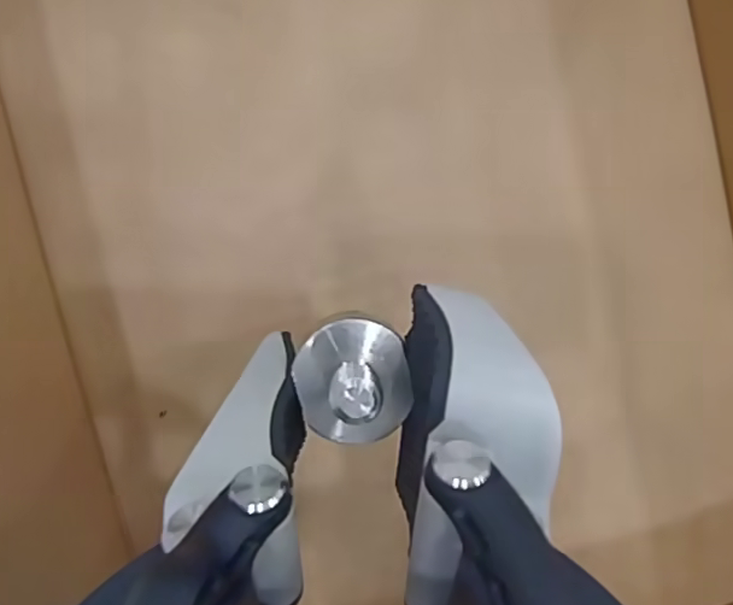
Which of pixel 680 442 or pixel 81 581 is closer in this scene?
pixel 81 581

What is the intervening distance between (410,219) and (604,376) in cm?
7.7

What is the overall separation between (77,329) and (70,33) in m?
0.081

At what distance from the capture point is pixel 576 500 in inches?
6.89

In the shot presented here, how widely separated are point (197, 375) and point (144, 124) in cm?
7.1

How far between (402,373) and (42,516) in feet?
0.287

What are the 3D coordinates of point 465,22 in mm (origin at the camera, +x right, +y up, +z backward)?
(28, 82, -171)

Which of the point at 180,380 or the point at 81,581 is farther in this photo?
the point at 180,380

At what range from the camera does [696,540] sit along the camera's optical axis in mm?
179

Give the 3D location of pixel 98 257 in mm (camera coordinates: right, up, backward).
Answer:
(-75, 12, -161)

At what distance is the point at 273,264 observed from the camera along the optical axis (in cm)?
16.6

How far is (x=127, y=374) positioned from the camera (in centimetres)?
16.2

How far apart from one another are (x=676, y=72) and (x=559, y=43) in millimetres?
39

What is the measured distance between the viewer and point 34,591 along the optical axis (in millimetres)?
115

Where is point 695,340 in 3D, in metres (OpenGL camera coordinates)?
(0.103, -0.012, -0.178)

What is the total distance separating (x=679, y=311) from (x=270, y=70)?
14.3 centimetres

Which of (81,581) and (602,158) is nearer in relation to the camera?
(81,581)

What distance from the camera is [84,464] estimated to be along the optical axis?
150 mm

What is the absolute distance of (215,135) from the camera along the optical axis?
0.165 metres

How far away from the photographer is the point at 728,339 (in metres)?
0.179

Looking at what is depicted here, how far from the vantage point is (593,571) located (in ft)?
0.578
